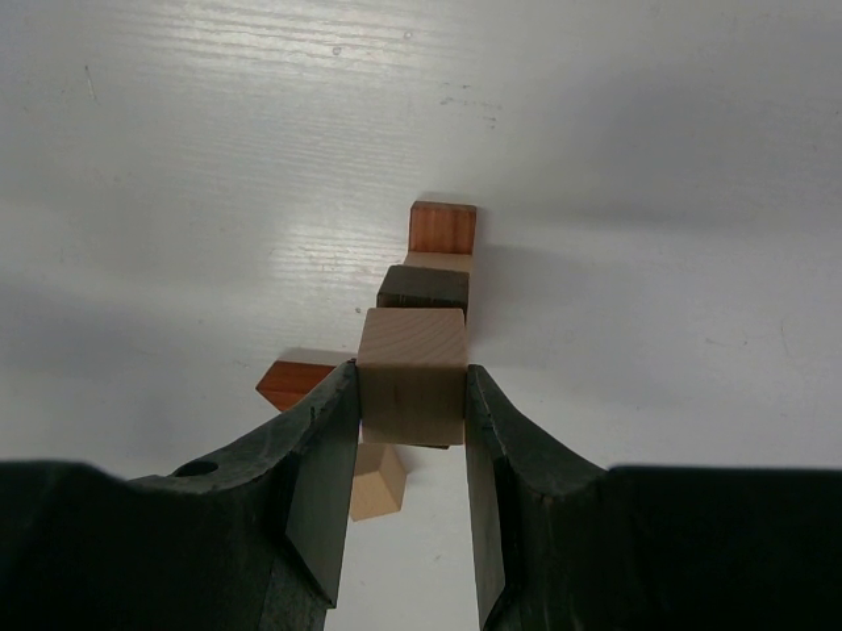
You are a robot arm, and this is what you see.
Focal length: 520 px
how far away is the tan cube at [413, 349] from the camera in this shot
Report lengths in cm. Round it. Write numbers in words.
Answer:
Fourteen centimetres
